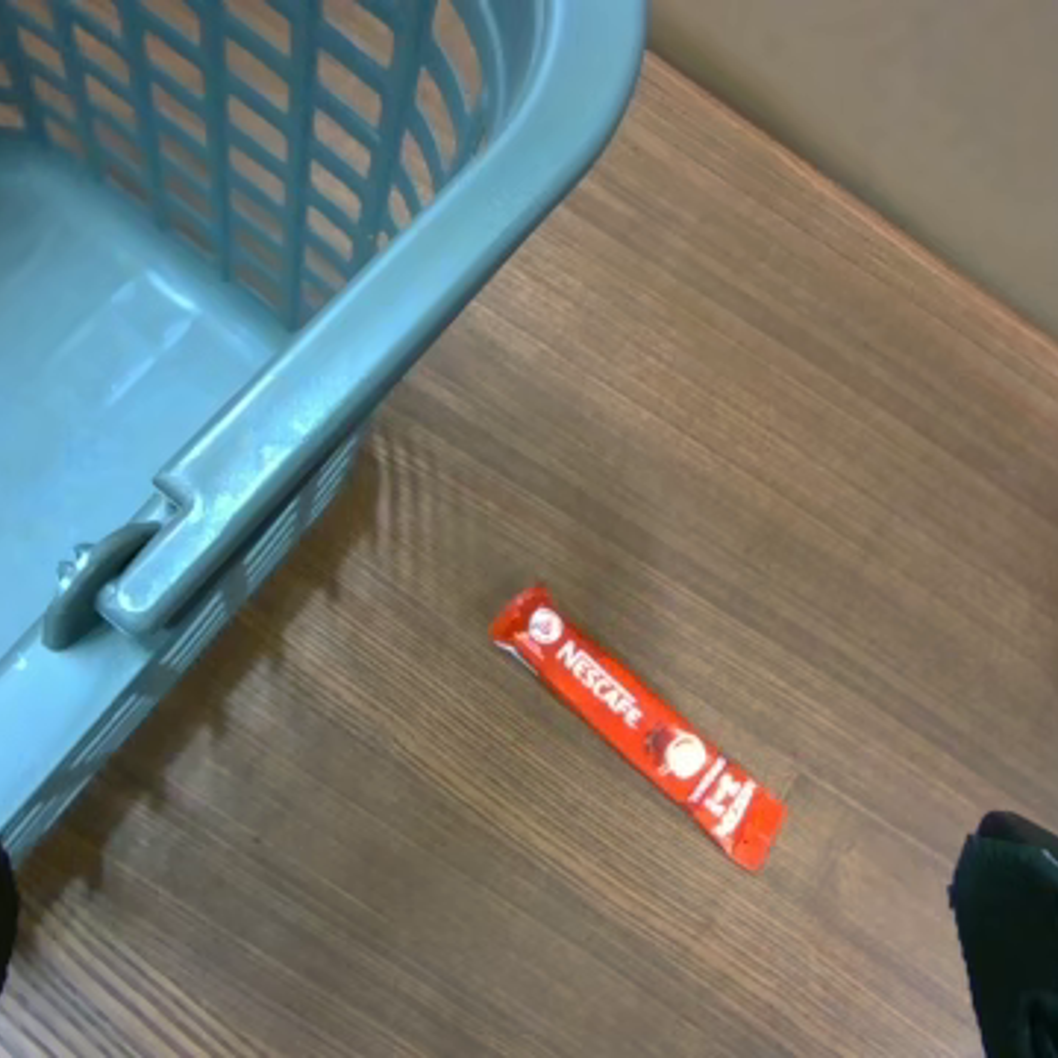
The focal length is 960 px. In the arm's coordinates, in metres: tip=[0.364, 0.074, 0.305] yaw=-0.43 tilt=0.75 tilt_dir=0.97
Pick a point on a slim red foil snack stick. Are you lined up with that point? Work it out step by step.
Slim red foil snack stick: at (739, 812)
Where the gripper would land, going straight down: (368, 817)
Offset right in the picture ≈ 0.162 m
Offset up in the picture ≈ 0.003 m
Picture right, in the arm's axes = (cos(yaw), sin(yaw)) = (cos(-0.43), sin(-0.43)) = (0.909, -0.417)
Picture up, in the arm's axes = (-sin(yaw), cos(yaw)) = (0.417, 0.909)
Move = offset right × picture right + offset up × picture up = 0.162 × (0.909, -0.417) + 0.003 × (0.417, 0.909) = (0.149, -0.065) m
New position = tip + move = (0.364, 0.074) + (0.149, -0.065) = (0.513, 0.009) m
Length of the move = √(0.149² + (-0.065)²) = 0.163 m
Lined up (within 0.02 m)? 0.163 ≥ 0.02, so no
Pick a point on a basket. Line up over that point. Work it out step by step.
Basket: at (13, 263)
Where the gripper would land, going straight down: (368, 817)
Offset right in the picture ≈ -0.162 m
Offset up in the picture ≈ 0.225 m
Picture right, in the arm's axes = (cos(yaw), sin(yaw)) = (cos(-0.43), sin(-0.43)) = (0.909, -0.417)
Picture up, in the arm's axes = (-sin(yaw), cos(yaw)) = (0.417, 0.909)
Move = offset right × picture right + offset up × picture up = -0.162 × (0.909, -0.417) + 0.225 × (0.417, 0.909) = (-0.053, 0.272) m
New position = tip + move = (0.364, 0.074) + (-0.053, 0.272) = (0.311, 0.346) m
Length of the move = √((-0.053)² + 0.272²) = 0.277 m
Lined up before the move (within 0.02 m)? 0.277 ≥ 0.02, so no
